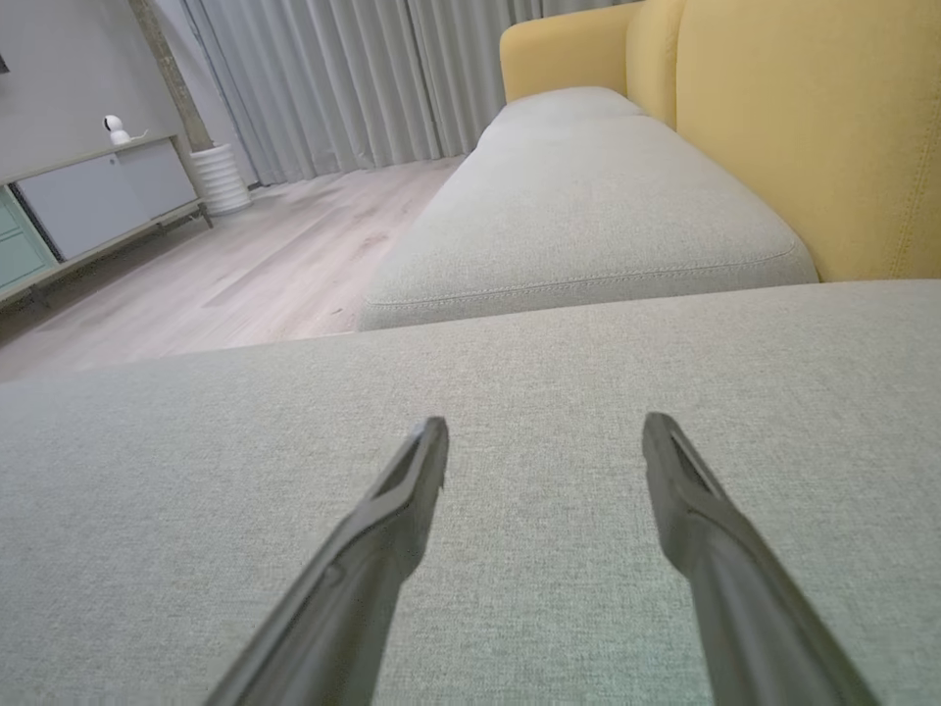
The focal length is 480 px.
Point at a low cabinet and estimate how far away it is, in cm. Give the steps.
Pixel: (8, 235)
Endpoints: (10, 179), (56, 276)
Size in pixels = sqrt((56 - 10)^2 + (276 - 179)^2) = 107 px
True size: about 36.7 cm
Depth = focal length * true size / size in pixels = 480 * 36.7 / 107 = 164.6 cm
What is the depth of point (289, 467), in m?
0.26
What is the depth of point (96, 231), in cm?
197.6
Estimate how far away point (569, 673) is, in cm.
16.0
